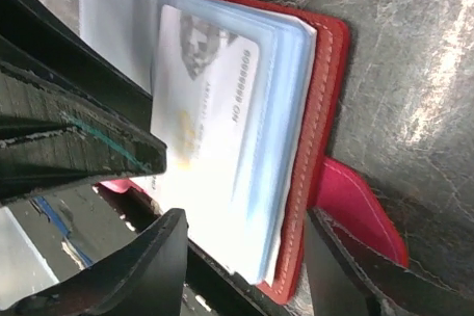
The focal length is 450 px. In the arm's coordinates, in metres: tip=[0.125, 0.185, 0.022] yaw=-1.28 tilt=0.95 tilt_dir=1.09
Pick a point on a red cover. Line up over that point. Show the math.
Red cover: at (358, 209)
Spot straight below the gripper: (266, 208)
Error right in the picture ≈ 0.031 m
Error up in the picture ≈ 0.007 m
Picture right, in the arm's axes = (cos(yaw), sin(yaw)) = (cos(-1.28), sin(-1.28)) = (0.287, -0.958)
Picture up, in the arm's axes = (-sin(yaw), cos(yaw)) = (0.958, 0.287)
Move = error right · picture right + error up · picture up = 0.031 · (0.287, -0.958) + 0.007 · (0.958, 0.287) = (0.016, -0.028) m
Target = tip + move = (0.125, 0.185) + (0.016, -0.028) = (0.141, 0.157) m
Length of the move = √(0.016² + (-0.028)²) = 0.032 m
Already lined up (within 0.02 m)? 0.032 ≥ 0.02, so no
